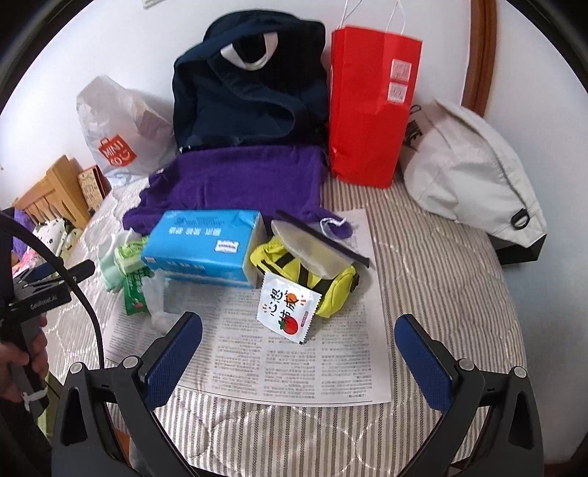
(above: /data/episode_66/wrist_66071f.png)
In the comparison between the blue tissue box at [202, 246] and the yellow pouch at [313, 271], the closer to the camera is the yellow pouch.
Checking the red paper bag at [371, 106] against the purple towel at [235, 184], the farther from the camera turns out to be the purple towel.
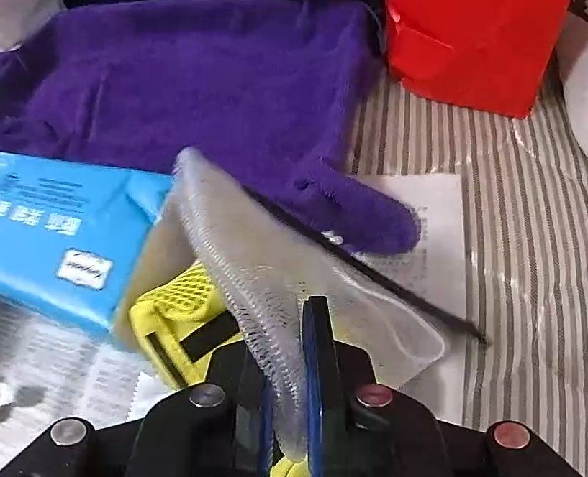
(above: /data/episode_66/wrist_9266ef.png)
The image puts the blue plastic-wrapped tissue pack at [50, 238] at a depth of 19.6 cm.
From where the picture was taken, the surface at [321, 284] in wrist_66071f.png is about 22.3 cm away.
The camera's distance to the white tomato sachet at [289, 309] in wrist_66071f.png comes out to 22.3 cm.
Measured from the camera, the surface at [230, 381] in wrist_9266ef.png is 8.3 cm away.
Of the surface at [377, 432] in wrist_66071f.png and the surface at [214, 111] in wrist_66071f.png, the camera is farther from the surface at [214, 111] in wrist_66071f.png.
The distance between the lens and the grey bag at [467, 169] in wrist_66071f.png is 24.4 cm.
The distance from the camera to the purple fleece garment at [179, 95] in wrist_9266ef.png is 32.5 cm.
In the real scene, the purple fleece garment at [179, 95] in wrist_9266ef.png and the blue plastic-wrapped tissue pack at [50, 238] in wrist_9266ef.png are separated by 17.4 cm, point to point.
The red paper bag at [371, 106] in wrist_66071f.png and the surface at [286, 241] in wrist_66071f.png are 23.5 cm apart.
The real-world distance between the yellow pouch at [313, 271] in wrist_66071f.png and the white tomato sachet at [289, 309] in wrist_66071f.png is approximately 4.6 cm.
